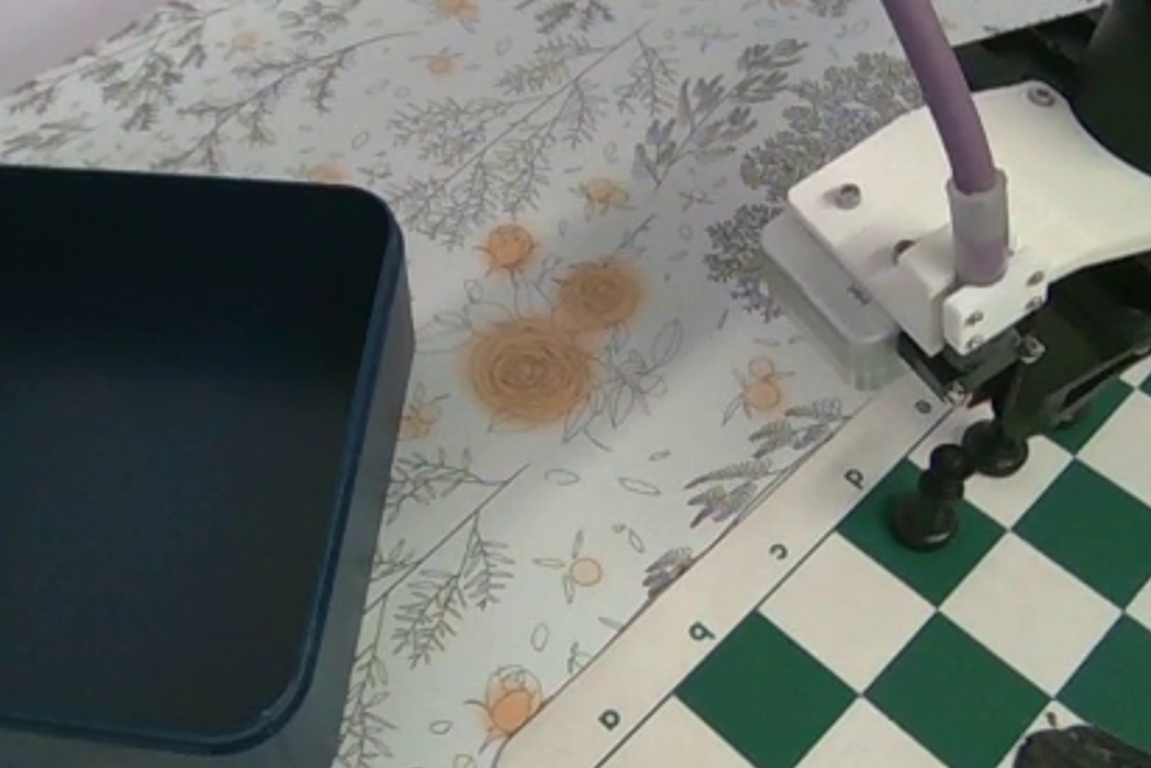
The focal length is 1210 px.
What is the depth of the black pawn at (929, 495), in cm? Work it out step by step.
True size ≈ 3.1 cm
Edge pixels: (917, 547), (941, 447)
Size in pixels = √((941 − 917)² + (547 − 447)²) = 103 px
Distance = focal length × true size ÷ size in pixels = 1210 × 3.1 ÷ 103 = 36.4 cm
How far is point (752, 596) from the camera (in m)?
0.355
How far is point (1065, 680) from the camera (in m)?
0.334
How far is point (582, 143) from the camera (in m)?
0.476
